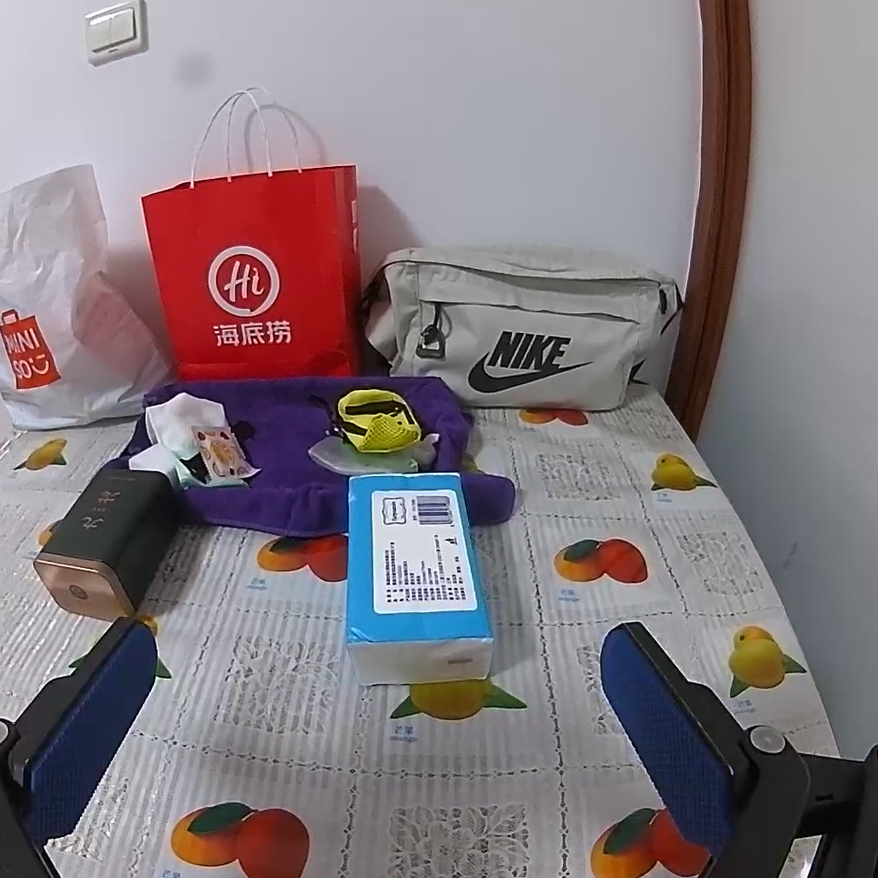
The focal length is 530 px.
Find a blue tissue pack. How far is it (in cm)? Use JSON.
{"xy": [418, 622], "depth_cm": 30.5}
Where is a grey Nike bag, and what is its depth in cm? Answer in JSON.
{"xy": [513, 325], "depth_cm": 55.1}
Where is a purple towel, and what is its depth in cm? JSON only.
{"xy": [295, 495], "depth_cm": 43.3}
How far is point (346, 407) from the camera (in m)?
0.522
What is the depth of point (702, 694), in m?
0.076
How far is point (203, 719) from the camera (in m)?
0.308
